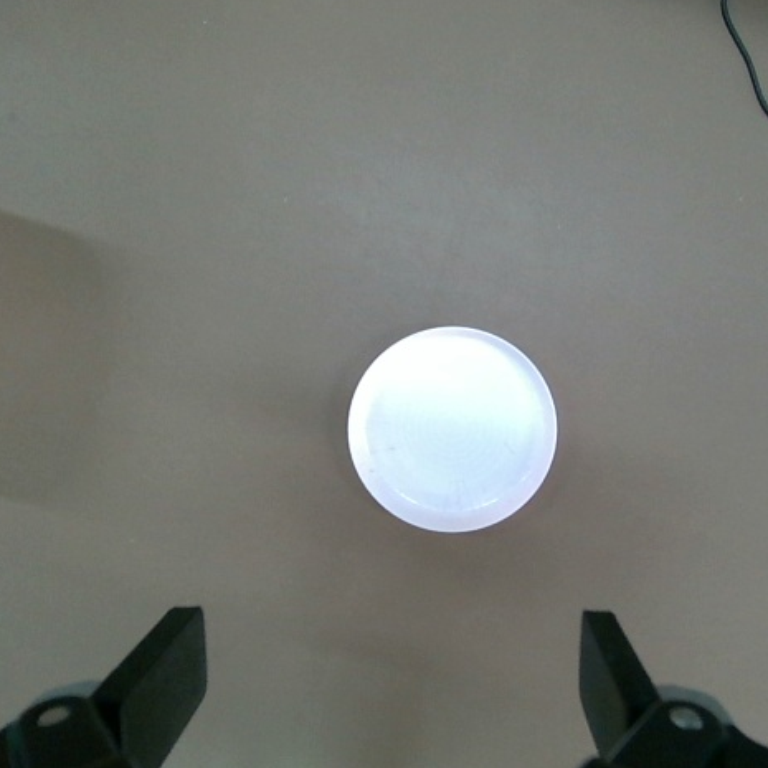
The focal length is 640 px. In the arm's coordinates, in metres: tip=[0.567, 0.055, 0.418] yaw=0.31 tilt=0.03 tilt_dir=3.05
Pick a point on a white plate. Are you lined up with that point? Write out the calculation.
White plate: pixel (450, 428)
Where the gripper would land: (436, 412)
Gap right in the picture ≈ 0.011 m
Gap up in the picture ≈ -0.015 m
Picture right, in the arm's axes = (cos(yaw), sin(yaw)) = (cos(0.31), sin(0.31)) = (0.952, 0.305)
Picture up, in the arm's axes = (-sin(yaw), cos(yaw)) = (-0.305, 0.952)
Move = gap right · picture right + gap up · picture up = 0.011 · (0.952, 0.305) + (-0.015) · (-0.305, 0.952) = (0.015, -0.011) m
Target = tip + move = (0.567, 0.055) + (0.015, -0.011) = (0.582, 0.044) m
Distance to move = √(0.015² + (-0.011)²) = 0.019 m
Lined up (within 0.02 m)? 0.019 < 0.02, so yes
